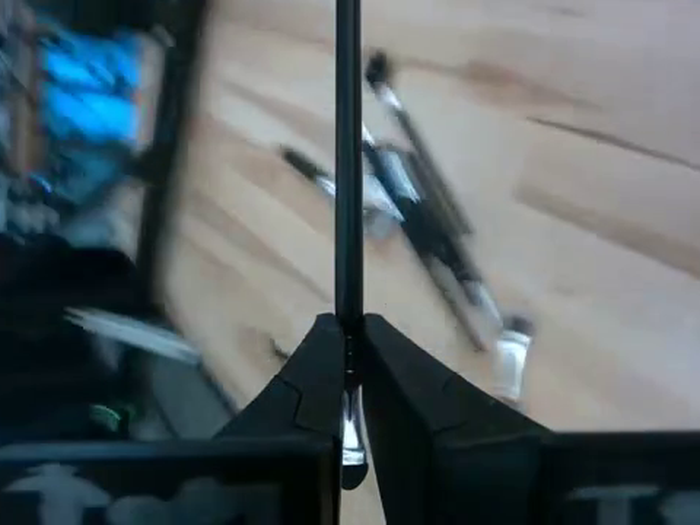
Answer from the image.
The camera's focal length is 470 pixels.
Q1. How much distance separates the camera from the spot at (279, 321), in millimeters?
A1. 434 mm

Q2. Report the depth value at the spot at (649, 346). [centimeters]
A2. 23.7 cm

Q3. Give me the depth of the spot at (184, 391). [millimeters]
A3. 562 mm

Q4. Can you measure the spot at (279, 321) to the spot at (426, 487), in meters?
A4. 0.378 m

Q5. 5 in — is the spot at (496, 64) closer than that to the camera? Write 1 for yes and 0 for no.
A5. 0

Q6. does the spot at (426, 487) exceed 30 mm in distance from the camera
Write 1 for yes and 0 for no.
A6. 1

